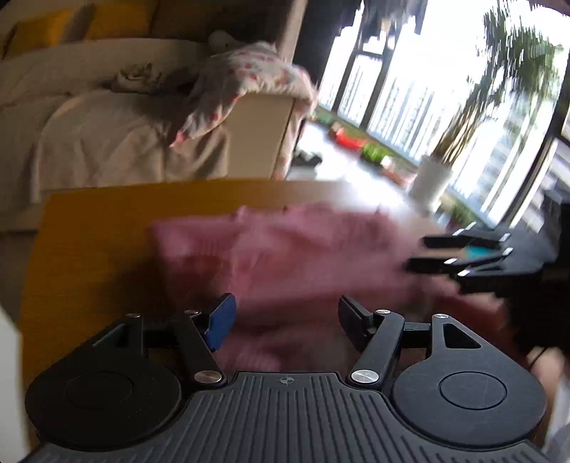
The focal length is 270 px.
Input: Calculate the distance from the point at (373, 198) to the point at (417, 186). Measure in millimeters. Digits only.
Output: 1675
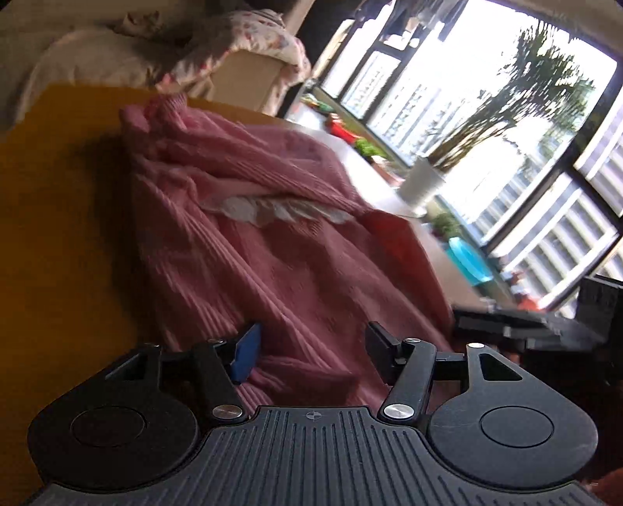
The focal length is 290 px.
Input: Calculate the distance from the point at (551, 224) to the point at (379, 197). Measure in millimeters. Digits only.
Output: 1863
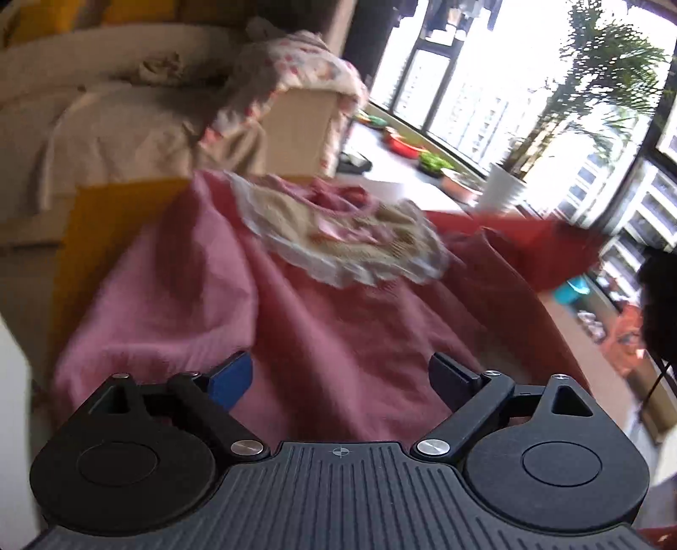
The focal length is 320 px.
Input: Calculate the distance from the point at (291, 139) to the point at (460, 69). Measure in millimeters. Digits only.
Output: 2529
